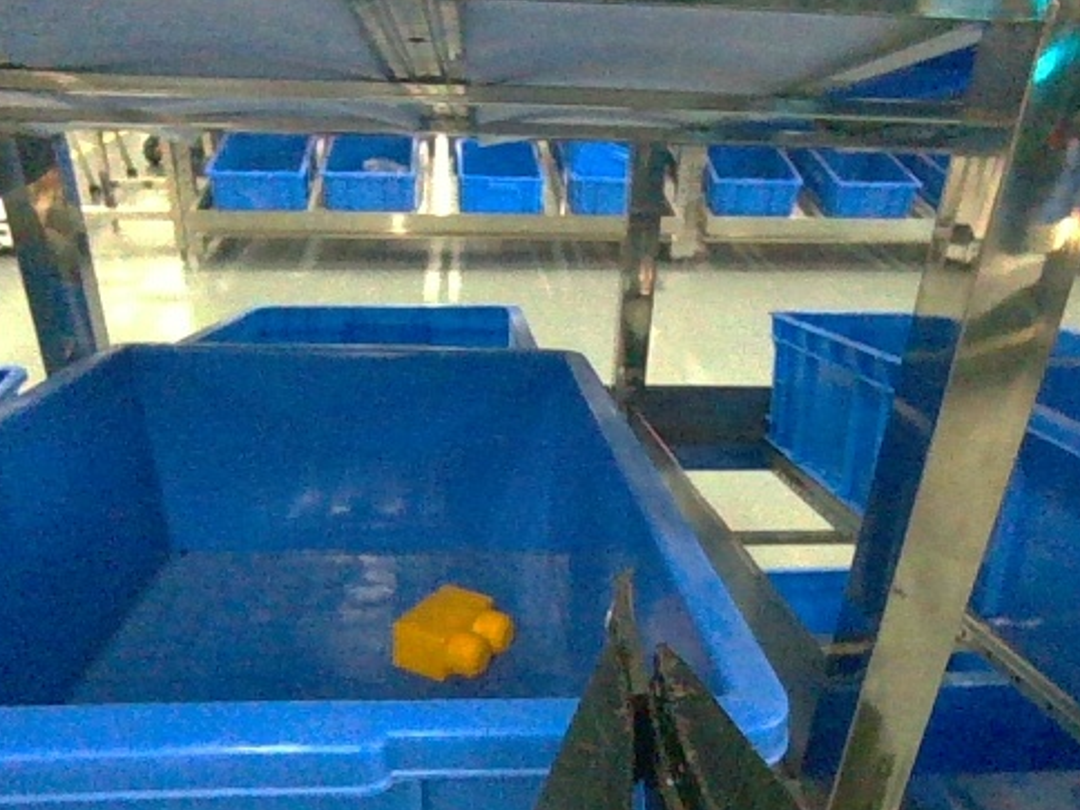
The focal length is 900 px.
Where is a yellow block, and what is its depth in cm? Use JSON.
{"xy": [451, 630], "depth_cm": 55.6}
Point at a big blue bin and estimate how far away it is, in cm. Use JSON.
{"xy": [273, 739], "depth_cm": 23.5}
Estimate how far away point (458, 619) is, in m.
0.565
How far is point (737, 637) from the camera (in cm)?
30.0
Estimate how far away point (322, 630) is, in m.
0.619
